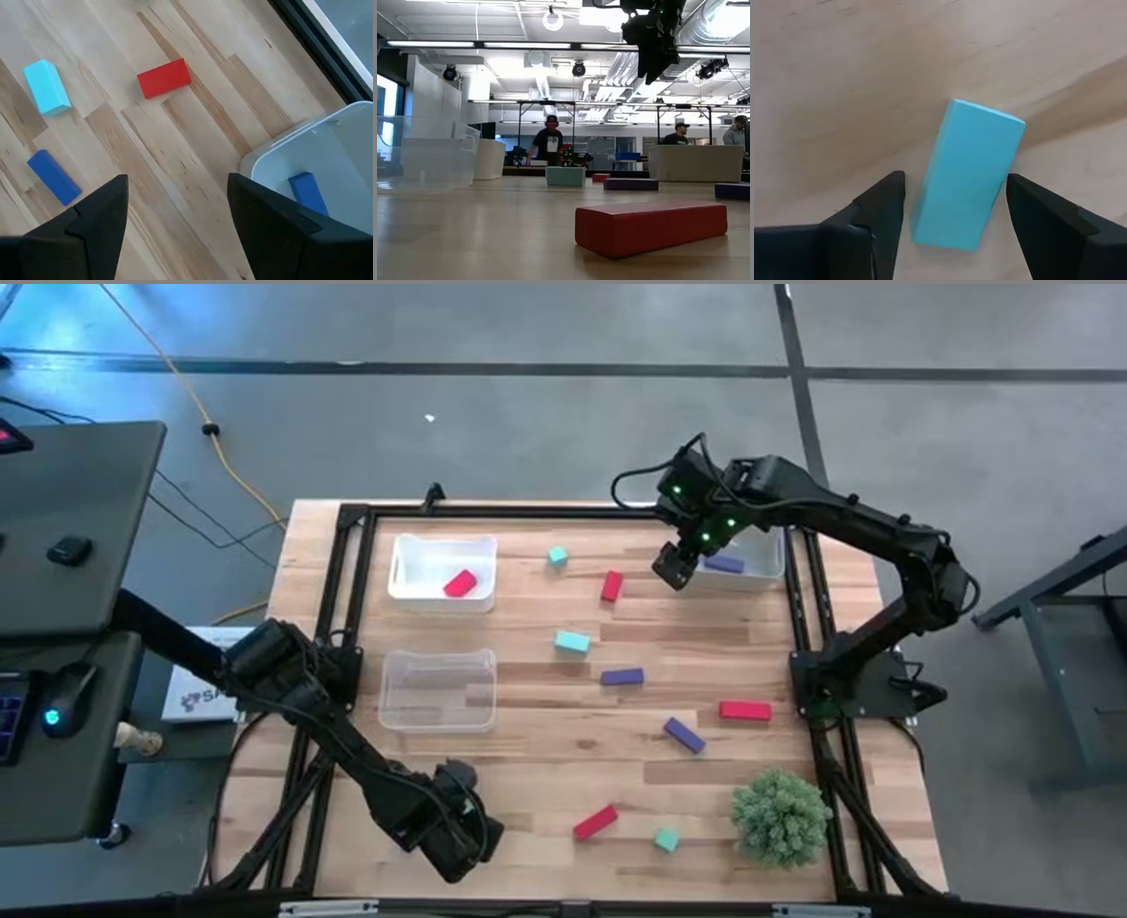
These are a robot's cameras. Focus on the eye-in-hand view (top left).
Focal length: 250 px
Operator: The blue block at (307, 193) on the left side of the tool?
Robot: No
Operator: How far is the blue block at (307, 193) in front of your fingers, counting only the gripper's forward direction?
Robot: 6.4 in
